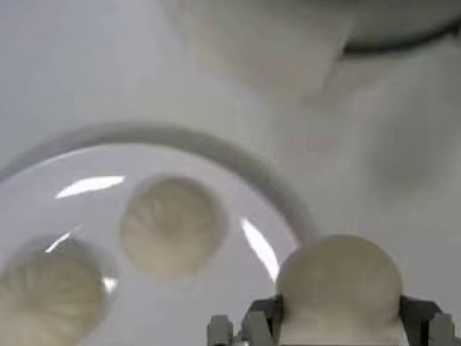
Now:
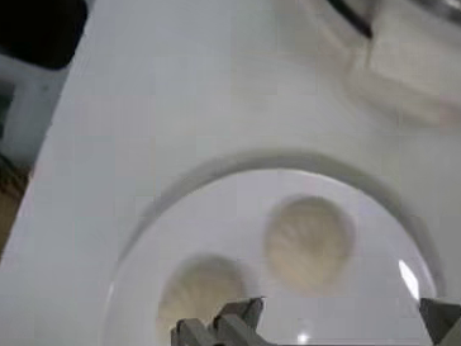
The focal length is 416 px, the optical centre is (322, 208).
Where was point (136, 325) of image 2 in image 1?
out of view
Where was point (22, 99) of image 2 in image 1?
out of view
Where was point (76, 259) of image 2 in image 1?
out of view
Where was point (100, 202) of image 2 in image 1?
out of view
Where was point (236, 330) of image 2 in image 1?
on the gripper
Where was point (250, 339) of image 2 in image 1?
on the gripper
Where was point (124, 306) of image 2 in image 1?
out of view
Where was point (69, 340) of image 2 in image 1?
out of view
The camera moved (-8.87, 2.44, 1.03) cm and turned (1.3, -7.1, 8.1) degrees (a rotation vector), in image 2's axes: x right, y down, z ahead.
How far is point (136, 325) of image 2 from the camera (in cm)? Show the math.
In image 1: out of view, so can't triangulate
Depth ≈ 37.7 cm
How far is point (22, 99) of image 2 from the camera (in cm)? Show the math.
In image 1: out of view, so can't triangulate
Depth ≈ 84.5 cm
